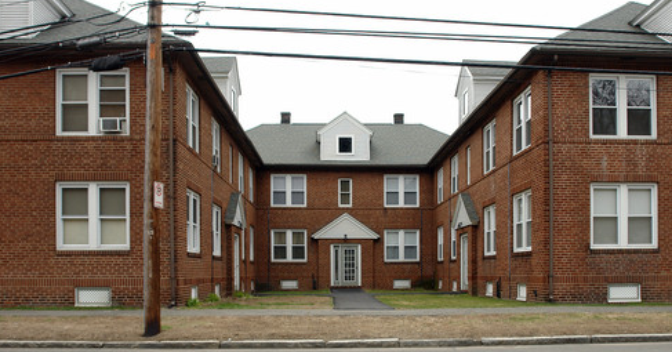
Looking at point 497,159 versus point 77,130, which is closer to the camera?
point 77,130

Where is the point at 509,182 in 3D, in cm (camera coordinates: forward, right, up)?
(2342, 513, -20)

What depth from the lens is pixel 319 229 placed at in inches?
1533

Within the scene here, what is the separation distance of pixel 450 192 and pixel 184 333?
21.9 m

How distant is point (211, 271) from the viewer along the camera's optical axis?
81.9ft

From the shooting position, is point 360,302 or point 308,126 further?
point 308,126

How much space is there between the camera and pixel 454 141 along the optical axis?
103 ft

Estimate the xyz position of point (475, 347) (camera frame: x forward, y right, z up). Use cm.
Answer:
(1292, 226, -277)

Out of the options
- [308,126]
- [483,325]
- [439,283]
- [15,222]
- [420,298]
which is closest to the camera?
[483,325]

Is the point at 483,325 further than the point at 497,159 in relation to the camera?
No

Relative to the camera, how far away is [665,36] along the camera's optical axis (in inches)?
826

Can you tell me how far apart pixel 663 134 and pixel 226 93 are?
1785 centimetres

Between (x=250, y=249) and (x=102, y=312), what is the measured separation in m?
18.3

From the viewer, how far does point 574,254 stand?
65.5ft

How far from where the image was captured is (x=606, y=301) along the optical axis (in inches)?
781

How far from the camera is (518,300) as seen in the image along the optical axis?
72.0ft

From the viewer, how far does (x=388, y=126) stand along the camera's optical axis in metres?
44.8

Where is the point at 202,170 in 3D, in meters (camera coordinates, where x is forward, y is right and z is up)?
(23.73, -3.96, 0.17)

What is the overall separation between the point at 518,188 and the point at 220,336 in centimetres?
1160

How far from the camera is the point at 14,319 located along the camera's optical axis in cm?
1592

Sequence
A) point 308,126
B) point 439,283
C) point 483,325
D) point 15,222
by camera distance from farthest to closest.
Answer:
point 308,126
point 439,283
point 15,222
point 483,325

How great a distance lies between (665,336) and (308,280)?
87.2 ft

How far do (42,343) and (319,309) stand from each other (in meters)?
6.89
